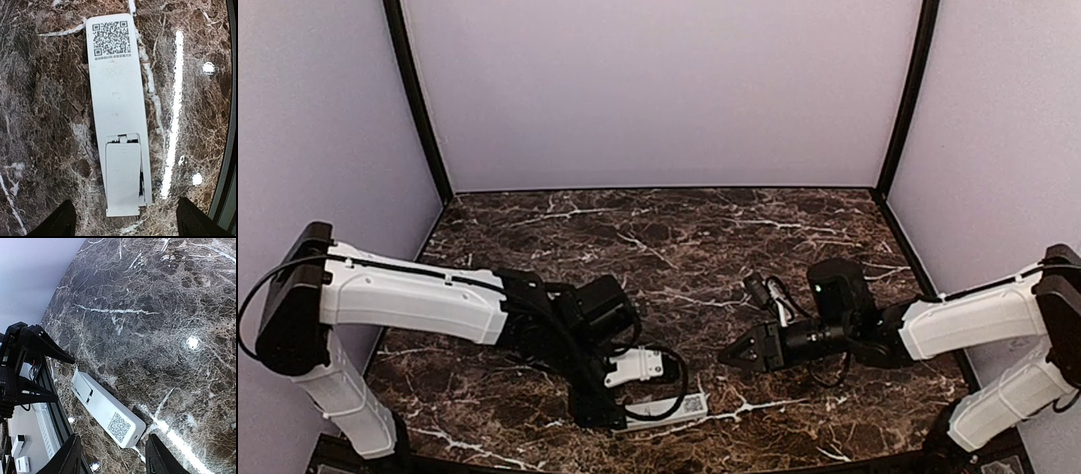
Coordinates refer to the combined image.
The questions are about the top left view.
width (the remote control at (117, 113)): 1.4 in
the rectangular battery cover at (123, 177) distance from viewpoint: 4.6 in
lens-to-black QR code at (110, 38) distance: 4.2 in
